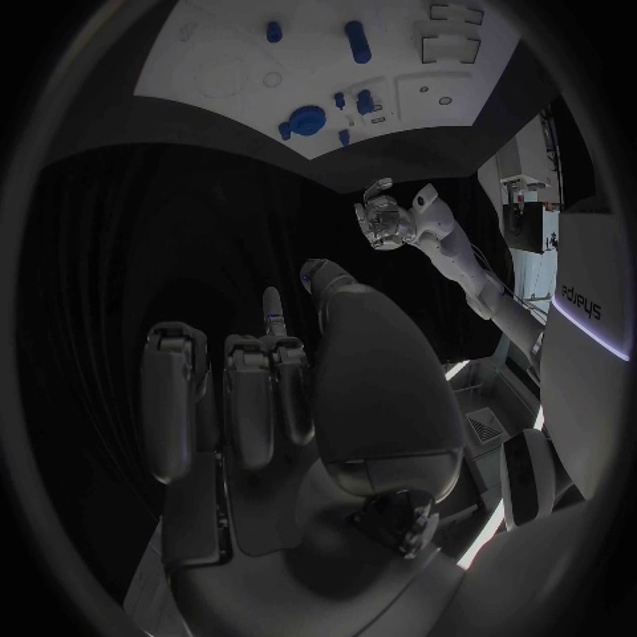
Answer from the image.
depth at pixel (x=223, y=151) = 270 mm.
nearer of pixel (x=396, y=147) and pixel (x=453, y=323) = Pixel (x=396, y=147).
pixel (x=453, y=323)–pixel (x=291, y=117) distance = 1448 mm.
pixel (x=327, y=182) z distance from camera = 587 mm.
pixel (x=396, y=147) / pixel (x=327, y=182) distance = 290 mm.
pixel (x=227, y=134) camera range = 227 mm.
pixel (x=361, y=121) camera distance = 252 mm.
